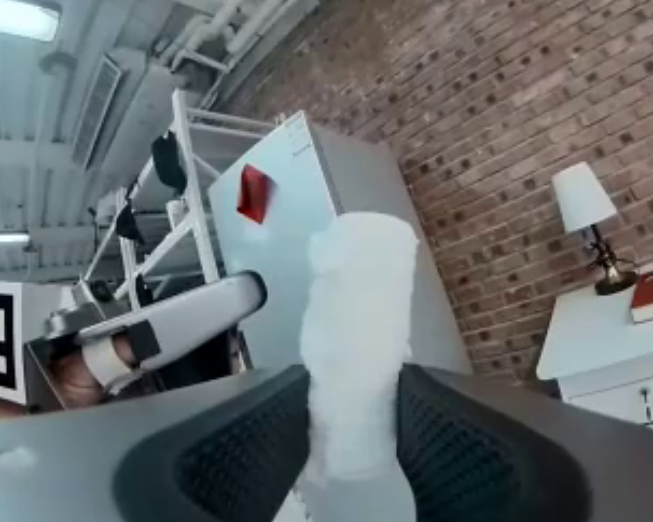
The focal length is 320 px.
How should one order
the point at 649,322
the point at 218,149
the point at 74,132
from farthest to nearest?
the point at 74,132 > the point at 218,149 > the point at 649,322

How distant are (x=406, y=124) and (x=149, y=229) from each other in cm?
170.0

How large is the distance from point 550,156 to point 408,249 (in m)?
1.175

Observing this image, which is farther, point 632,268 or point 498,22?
point 498,22

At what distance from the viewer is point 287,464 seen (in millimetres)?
105

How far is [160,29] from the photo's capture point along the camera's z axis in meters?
1.767

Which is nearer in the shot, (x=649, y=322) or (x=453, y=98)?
(x=649, y=322)

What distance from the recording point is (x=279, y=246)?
3.164ft

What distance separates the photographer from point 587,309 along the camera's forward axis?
740 mm

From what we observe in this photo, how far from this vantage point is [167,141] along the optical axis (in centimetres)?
118.6

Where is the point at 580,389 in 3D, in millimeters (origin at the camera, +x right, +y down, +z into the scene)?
(509, 281, 547)

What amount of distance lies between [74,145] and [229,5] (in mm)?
1937

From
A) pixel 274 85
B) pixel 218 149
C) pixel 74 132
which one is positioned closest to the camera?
pixel 218 149

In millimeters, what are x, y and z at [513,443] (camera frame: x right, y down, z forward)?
(40, 42, 62)

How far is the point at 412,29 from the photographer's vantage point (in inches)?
47.39

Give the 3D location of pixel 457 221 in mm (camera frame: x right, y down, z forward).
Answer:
(519, -150, 1218)

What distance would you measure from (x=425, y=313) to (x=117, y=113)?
2508 millimetres

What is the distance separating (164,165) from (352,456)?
4.261 feet

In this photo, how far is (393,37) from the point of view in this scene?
127.5cm

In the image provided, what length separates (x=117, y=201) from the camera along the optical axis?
2056mm

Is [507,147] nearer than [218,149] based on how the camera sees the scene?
Yes

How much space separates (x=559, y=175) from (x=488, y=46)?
0.632 m

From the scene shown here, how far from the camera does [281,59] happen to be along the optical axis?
1.774 m
